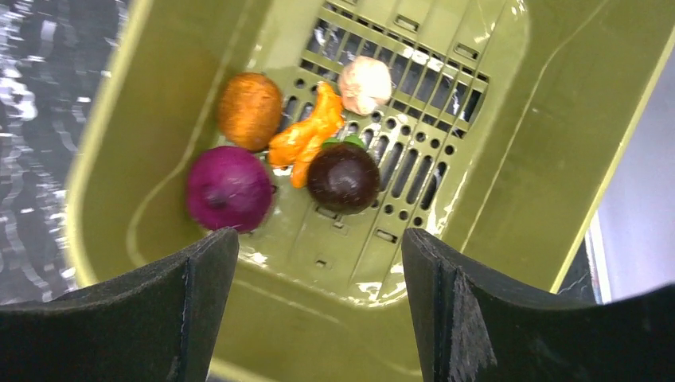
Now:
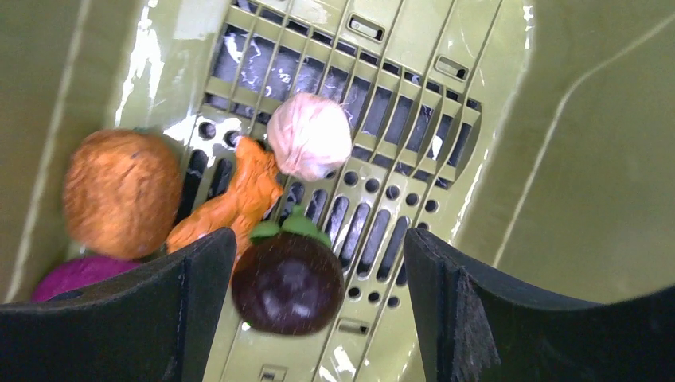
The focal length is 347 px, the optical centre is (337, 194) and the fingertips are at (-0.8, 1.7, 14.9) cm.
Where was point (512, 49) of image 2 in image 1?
[512, 39]
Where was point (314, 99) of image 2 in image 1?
[370, 59]
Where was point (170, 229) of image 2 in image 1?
[272, 136]
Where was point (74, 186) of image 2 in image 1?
[227, 97]
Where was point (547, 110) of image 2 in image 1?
[534, 77]
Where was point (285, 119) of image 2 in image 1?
[350, 69]
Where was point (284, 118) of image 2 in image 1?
[349, 69]
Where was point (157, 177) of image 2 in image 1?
[272, 98]
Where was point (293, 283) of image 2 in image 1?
[349, 170]
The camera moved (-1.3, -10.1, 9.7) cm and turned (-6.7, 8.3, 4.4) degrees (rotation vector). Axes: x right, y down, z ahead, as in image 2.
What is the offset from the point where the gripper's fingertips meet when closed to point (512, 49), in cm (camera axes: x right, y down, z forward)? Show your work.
In image 1: (512, 39)
Lens distortion: small
Corrected for the turn = (512, 39) rotated by (6.7, -8.3, -4.4) degrees = (448, -13)
Shift in x = 448 - 512 = -64 px
Pixels from centre = 448 - 337 = 111 px
Depth = (focal length * move right - pixels from centre * move ahead) / shift = (347 * (-1.3) - 111 * 9.7) / (-64) = (-451.1 - 1076.7) / (-64) = -1527.8 / (-64) = 23.9 cm
Right of the camera ~ 12.2 cm
Down from the camera ~ -10.1 cm
Offset = (right, down, depth) - fingertips = (12.2, -10.1, 23.9) - (-0.8, 1.7, 14.9) = (13.0, -11.8, 9.0) cm
Would the fingertips close on that exact spot? no
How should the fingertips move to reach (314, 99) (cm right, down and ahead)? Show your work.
In image 1: (370, 59)
Lens distortion: small
Corrected for the turn = (370, 59) rotated by (6.7, -8.3, -4.4) degrees = (307, 10)
Shift in y = 10 - 99 = -89 px
Pixels from centre = 10 - 194 = -184 px
Depth = (focal length * move down - pixels from centre * move ahead) / shift = (347 * (-10.1) - (-184) * 9.7) / (-89) = (-3504.7 - (-1784.8)) / (-89) = -1719.9 / (-89) = 19.3 cm
Right of the camera = (x - centre x) * depth / focal length = (314 - 337) * 19.3 / 347 = -1.3 cm
Down from the camera = (y - centre y) * depth / focal length = (99 - 194) * 19.3 / 347 = -5.3 cm
Offset = (right, down, depth) - fingertips = (-1.3, -5.3, 19.3) - (-0.8, 1.7, 14.9) = (-0.5, -7.0, 4.4) cm
Would the fingertips close on that exact spot? no
